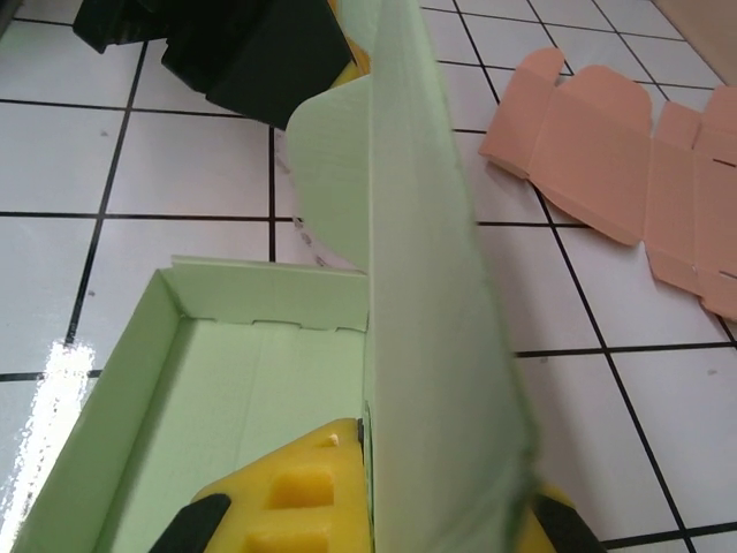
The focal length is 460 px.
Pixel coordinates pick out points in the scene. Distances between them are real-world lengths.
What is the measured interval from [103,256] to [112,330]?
48 mm

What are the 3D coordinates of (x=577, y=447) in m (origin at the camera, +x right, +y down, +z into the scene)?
(0.112, 0.089, 0.241)

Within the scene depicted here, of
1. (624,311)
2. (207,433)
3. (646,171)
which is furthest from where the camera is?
(646,171)

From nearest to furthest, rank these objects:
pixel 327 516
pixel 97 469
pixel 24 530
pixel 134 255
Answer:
pixel 327 516
pixel 24 530
pixel 97 469
pixel 134 255

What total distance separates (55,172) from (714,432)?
0.424 meters

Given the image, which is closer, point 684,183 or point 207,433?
point 207,433

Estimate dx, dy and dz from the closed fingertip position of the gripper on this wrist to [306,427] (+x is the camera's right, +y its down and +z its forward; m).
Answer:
(-0.032, 0.036, 0.126)

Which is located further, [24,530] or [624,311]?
[624,311]

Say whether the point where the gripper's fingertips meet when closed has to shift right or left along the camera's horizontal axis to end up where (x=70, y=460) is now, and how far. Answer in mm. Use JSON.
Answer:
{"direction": "left", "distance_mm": 108}

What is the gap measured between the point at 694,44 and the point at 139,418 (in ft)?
2.329

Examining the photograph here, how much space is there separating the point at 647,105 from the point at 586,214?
185mm

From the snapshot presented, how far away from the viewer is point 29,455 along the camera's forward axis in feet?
0.638

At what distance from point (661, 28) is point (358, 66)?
0.594m

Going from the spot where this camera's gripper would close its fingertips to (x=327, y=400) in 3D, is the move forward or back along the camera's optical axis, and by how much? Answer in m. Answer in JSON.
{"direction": "forward", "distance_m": 0.136}

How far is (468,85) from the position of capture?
16.28 inches

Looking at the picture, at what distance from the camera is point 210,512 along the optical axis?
60 millimetres

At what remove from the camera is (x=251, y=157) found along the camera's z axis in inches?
12.45

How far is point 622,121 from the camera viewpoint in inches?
16.51

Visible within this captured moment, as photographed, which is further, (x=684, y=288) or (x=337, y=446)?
(x=684, y=288)

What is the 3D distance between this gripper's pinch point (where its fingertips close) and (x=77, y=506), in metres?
0.140

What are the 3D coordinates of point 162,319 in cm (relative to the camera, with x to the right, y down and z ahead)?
(-9.9, 1.9, 22.0)

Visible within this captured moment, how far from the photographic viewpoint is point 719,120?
1.410ft

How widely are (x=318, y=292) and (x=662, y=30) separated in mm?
601

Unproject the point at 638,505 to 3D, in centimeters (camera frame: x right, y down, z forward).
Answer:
(13.8, 11.4, 22.9)

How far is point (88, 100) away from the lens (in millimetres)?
318

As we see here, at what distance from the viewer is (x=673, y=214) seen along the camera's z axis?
1.186ft

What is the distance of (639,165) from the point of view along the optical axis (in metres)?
0.390
